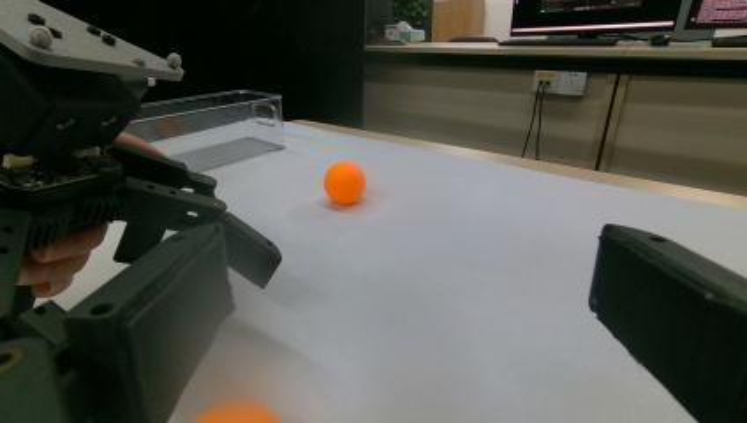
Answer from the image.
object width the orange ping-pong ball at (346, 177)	37mm.
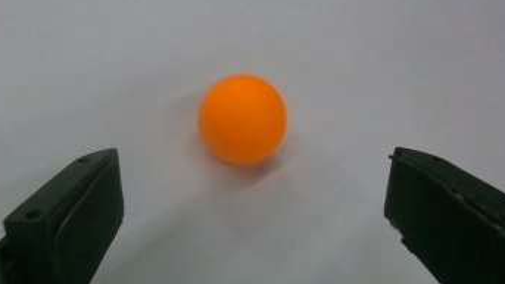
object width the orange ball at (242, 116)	38mm.
